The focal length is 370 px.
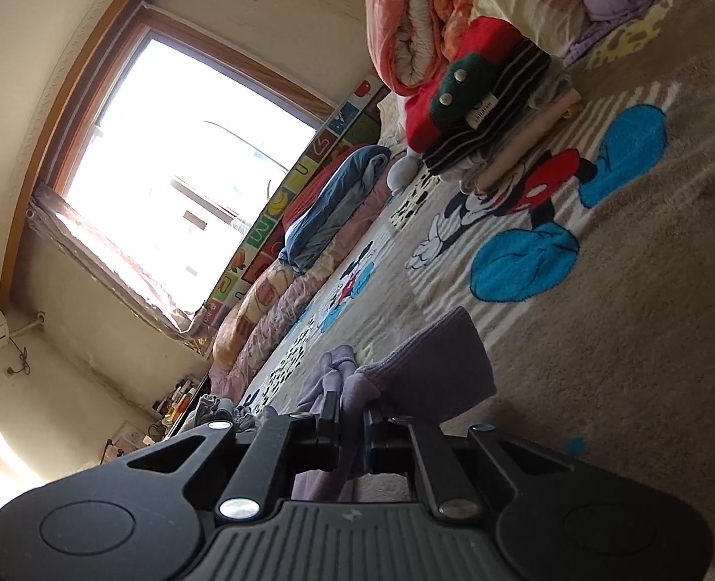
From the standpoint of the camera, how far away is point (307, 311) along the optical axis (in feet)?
4.06

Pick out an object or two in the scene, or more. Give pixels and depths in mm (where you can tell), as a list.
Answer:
- lilac sweatshirt [424, 376]: 142 mm
- window [178, 165]
- carpet [630, 325]: 128 mm

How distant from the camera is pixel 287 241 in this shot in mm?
1438

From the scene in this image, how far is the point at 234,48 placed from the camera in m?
1.52

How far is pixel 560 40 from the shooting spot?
1.315 ft

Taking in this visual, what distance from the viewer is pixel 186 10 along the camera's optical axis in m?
1.43

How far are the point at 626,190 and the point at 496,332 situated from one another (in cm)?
12.1

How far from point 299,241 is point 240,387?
66.0 cm

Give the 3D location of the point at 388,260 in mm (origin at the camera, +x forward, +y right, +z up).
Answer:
(627, 52, 51)

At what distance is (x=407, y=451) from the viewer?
0.284ft

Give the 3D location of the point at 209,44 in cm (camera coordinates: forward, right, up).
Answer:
(150.5, -74.1, 127.4)

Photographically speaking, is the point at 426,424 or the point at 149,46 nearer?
the point at 426,424

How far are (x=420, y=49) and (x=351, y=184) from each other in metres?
0.63

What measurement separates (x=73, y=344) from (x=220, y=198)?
1506 mm

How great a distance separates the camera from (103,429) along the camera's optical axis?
1805mm

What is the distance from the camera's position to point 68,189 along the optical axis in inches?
69.34

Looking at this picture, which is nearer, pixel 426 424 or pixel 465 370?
pixel 426 424

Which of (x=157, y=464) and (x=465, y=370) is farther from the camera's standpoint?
(x=465, y=370)
